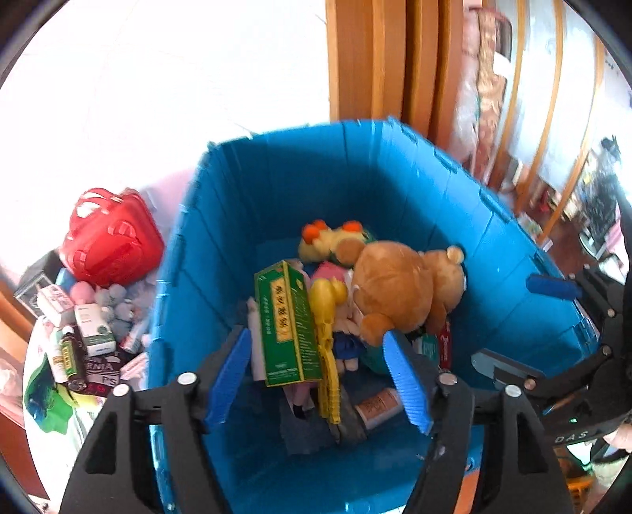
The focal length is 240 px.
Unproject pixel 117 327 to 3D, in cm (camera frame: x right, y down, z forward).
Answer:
(-41.8, 12.9, 38.2)

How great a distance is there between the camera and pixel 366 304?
0.281m

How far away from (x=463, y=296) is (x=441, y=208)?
0.143 metres

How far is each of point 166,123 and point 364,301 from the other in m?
0.614

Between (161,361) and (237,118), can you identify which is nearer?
(161,361)

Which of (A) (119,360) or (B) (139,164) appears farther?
(B) (139,164)

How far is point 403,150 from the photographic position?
39.7cm

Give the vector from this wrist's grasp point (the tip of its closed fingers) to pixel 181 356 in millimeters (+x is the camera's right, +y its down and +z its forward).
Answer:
(-109, 39, 39)

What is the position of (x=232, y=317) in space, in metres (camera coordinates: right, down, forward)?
(-0.112, 0.070, 0.317)

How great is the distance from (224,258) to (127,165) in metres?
0.489

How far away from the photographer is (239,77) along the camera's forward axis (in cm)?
43.0

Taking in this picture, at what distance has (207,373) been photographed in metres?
0.075

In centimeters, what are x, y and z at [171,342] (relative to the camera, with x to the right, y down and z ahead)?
(-11.3, 6.0, 16.2)

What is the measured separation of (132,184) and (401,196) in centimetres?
71.5

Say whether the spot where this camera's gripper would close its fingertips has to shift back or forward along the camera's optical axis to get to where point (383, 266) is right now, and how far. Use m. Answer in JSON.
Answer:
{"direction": "forward", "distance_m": 0.146}

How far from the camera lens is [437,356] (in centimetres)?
31.3

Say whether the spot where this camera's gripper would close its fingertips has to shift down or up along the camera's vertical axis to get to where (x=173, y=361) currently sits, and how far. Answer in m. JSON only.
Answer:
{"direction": "down", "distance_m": 0.039}

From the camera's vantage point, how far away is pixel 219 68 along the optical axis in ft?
1.306

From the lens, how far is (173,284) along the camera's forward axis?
189mm

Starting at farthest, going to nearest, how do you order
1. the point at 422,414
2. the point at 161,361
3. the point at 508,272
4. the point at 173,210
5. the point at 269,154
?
the point at 173,210 > the point at 269,154 > the point at 508,272 > the point at 161,361 > the point at 422,414

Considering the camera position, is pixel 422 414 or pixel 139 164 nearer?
pixel 422 414

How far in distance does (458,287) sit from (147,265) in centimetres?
71.4

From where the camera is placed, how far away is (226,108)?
0.482 meters

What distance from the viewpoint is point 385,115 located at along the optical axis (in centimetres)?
56.9

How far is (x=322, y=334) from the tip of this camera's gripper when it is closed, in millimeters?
182

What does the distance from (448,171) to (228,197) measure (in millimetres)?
381

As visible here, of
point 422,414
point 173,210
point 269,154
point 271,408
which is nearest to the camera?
point 422,414
